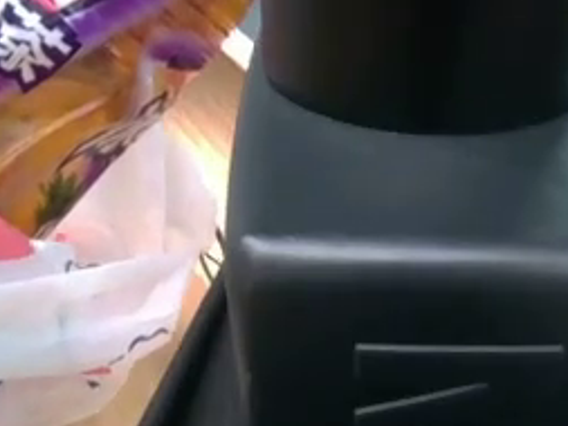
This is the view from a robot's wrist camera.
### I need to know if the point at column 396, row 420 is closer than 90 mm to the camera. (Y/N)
Y

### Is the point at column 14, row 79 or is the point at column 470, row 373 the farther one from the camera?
The point at column 14, row 79

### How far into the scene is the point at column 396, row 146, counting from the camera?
~61 mm

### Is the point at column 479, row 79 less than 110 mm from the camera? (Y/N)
Y

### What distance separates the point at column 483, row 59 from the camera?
~59 mm

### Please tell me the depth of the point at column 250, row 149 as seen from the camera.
~63 mm

